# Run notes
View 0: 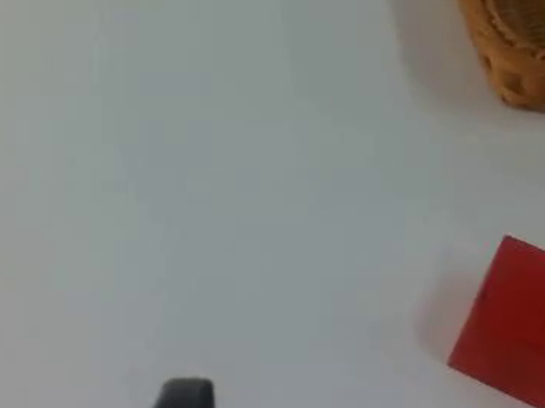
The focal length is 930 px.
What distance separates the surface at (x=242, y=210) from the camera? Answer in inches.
19.2 inches.
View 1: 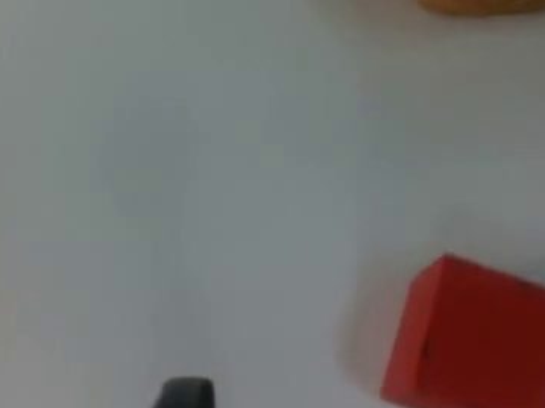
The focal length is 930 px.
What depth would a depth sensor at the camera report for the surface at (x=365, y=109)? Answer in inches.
15.6 inches.
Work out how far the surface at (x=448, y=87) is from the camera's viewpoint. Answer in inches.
15.8 inches.
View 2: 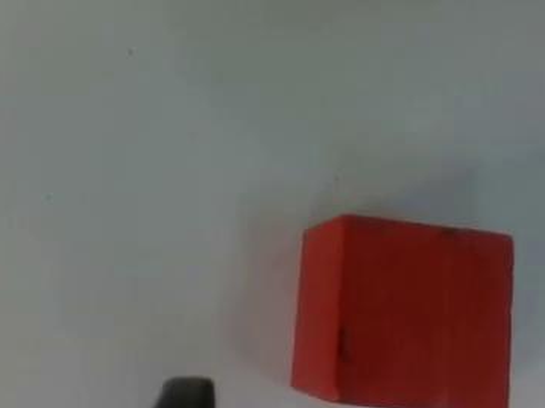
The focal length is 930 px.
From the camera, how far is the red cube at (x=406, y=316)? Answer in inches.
9.6 inches.
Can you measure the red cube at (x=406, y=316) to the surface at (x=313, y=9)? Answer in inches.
4.5 inches.
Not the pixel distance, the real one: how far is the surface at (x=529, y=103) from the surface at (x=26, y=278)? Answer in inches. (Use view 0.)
11.2 inches.
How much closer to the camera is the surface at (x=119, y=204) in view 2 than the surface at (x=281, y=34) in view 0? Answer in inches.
10.9 inches.
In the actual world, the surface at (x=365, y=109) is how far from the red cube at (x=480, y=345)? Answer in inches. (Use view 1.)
4.7 inches.
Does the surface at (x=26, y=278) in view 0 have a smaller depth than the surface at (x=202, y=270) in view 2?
No.
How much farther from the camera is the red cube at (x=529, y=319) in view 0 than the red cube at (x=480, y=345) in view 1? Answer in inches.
3.2 inches.
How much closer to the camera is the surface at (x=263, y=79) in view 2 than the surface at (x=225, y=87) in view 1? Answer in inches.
3.7 inches.
